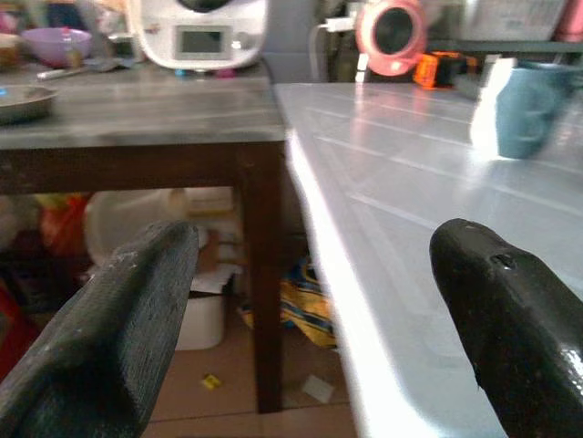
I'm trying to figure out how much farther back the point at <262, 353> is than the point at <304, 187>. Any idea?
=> 16.5 inches.
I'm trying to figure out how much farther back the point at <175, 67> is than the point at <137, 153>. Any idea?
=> 11.1 inches.
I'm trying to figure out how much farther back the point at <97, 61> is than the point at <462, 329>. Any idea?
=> 31.9 inches.
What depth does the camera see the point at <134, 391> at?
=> 2.5 inches.
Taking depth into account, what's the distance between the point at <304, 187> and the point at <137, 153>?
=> 11.6 inches.
